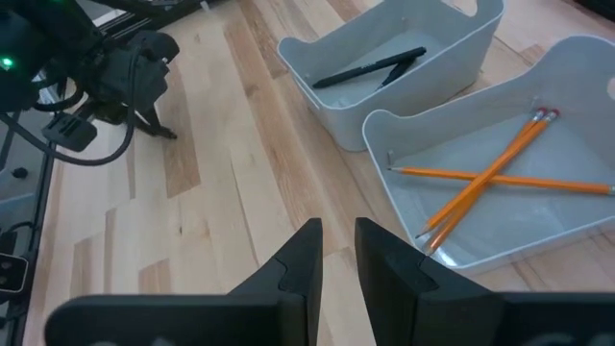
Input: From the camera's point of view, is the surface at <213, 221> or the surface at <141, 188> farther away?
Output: The surface at <141, 188>.
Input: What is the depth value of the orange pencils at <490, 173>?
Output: 0.272 metres.
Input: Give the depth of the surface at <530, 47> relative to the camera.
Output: 0.346 metres.
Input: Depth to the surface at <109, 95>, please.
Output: 0.346 metres.
